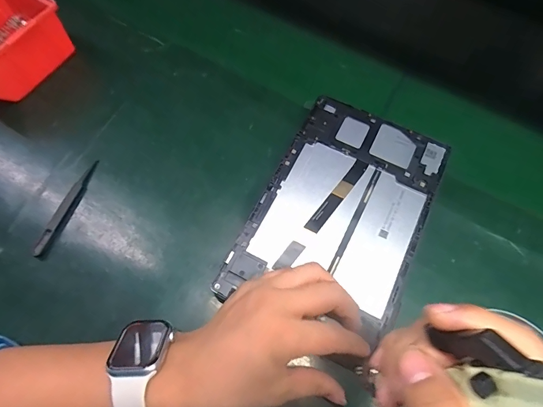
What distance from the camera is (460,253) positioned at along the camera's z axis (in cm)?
35.9

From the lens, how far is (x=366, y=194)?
35.1 centimetres

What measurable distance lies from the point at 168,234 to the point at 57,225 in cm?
10.7

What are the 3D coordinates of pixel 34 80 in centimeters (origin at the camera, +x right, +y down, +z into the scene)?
(-27.3, -14.1, 41.3)

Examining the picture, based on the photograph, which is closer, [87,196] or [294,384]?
[294,384]

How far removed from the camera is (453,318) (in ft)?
0.530

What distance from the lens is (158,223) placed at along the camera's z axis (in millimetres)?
359

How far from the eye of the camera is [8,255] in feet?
1.115

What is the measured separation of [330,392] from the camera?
0.919 ft

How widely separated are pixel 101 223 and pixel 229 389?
212 mm

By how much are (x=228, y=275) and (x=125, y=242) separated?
11.2 cm

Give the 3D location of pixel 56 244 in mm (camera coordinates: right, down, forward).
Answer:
(-208, 40, 348)

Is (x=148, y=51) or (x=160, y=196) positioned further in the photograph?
(x=148, y=51)

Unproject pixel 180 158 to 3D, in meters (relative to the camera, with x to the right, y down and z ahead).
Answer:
(-0.098, -0.049, 0.387)

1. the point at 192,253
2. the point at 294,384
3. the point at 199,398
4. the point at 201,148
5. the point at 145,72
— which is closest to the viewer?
the point at 199,398

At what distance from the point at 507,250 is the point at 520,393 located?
27.6 cm

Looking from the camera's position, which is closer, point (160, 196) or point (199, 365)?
point (199, 365)

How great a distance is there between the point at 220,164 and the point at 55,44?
0.783 feet

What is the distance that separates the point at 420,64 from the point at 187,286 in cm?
71.9

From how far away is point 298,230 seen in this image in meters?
0.336

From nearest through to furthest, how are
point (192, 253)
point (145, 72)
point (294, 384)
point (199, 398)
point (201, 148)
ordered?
point (199, 398), point (294, 384), point (192, 253), point (201, 148), point (145, 72)

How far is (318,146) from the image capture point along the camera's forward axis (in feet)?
1.226

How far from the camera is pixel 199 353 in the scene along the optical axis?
0.826 ft
